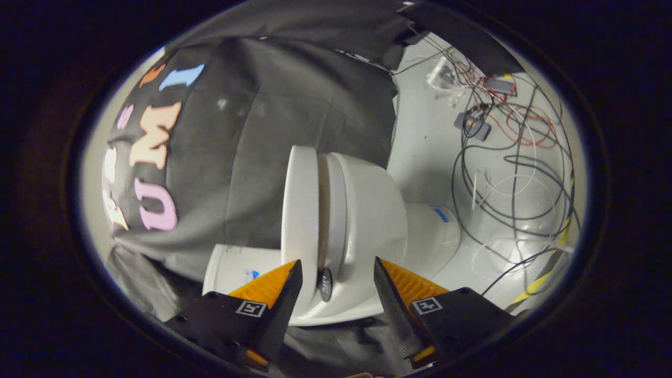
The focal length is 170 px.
Q: What distance separates the spot at <266, 169> from the camera?
1) 1.764 m
2) 0.646 m
3) 1.068 m
4) 2.915 m
A: 2)
Q: Give me the depth of the spot at <221, 256>.
1) 0.438 m
2) 0.298 m
A: 1)
Q: Depth ordering question: the spot at <245, 105> in front of the spot at <247, 245> relative to the camera?
1) No
2) Yes
A: 2)
